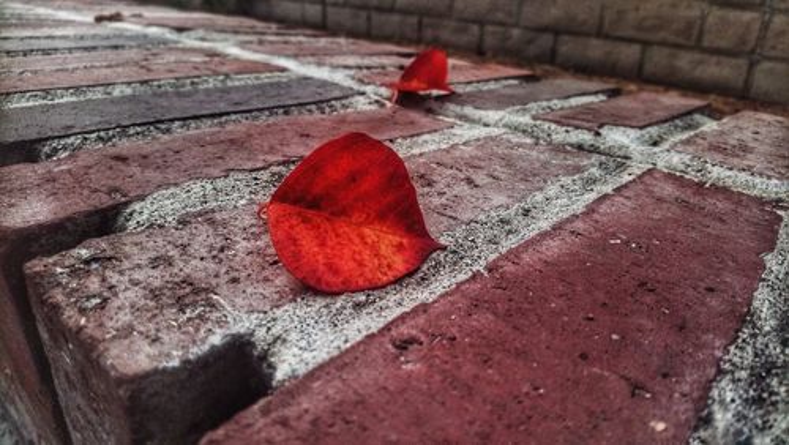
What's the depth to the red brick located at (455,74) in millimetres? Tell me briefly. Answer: Around 679mm.
